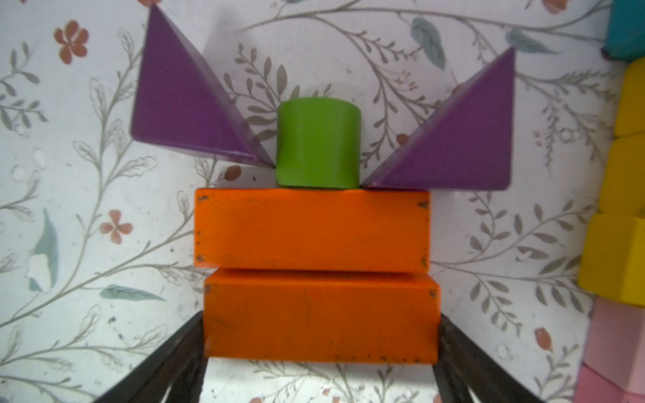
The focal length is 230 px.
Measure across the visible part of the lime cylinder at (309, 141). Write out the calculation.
Physical size ≈ 3.3 cm
Endpoints: (276, 141), (360, 143)
Size in pixels = √((360 - 276)² + (143 - 141)²) = 84 px
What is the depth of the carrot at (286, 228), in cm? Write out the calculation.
Physical size ≈ 8.8 cm
Endpoints: (194, 225), (430, 233)
Size in pixels = √((430 - 194)² + (233 - 225)²) = 236 px
Distance = focal length × physical size / size in pixels = 230 × 8.8 / 236 = 8.6 cm
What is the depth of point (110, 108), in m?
0.101
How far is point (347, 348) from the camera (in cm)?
8.3
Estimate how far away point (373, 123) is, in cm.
9.8
